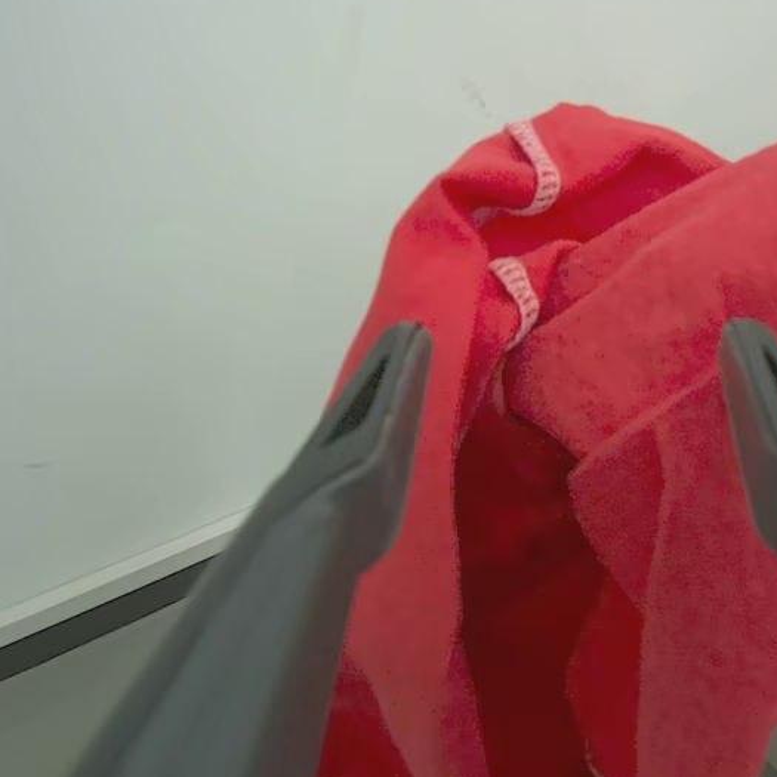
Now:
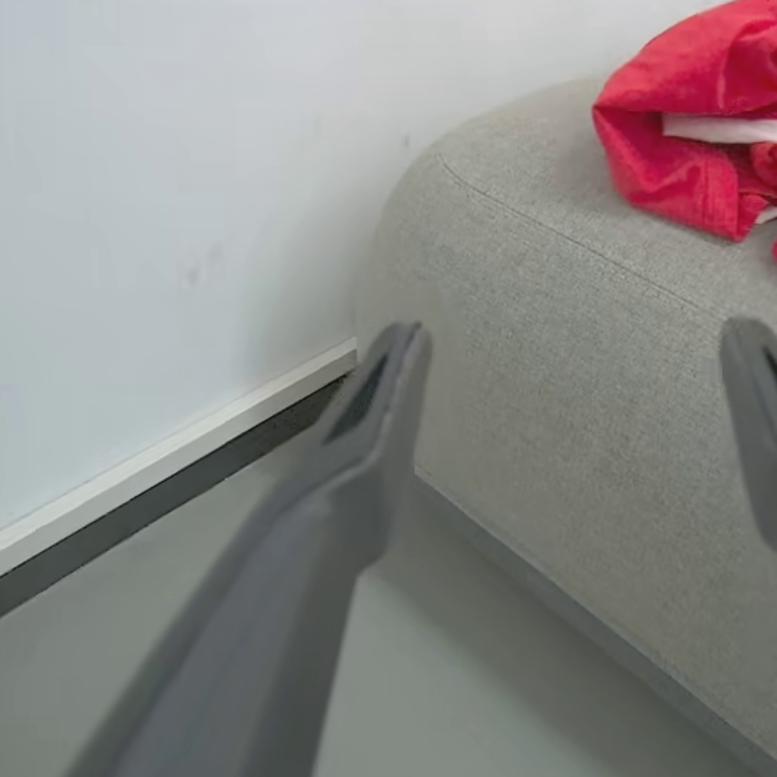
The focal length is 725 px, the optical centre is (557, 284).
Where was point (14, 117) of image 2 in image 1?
[312, 231]
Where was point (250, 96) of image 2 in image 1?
hidden
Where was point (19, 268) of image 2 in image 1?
[298, 329]
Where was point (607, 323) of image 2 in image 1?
hidden
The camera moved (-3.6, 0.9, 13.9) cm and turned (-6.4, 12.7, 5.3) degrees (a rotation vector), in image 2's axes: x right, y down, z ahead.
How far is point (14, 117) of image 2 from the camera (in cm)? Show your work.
In image 1: (312, 231)
Lens distortion: too large to triangulate
Depth ≈ 36.6 cm
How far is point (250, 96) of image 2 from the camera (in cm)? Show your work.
In image 1: hidden, so can't triangulate
Depth ≈ 47.5 cm
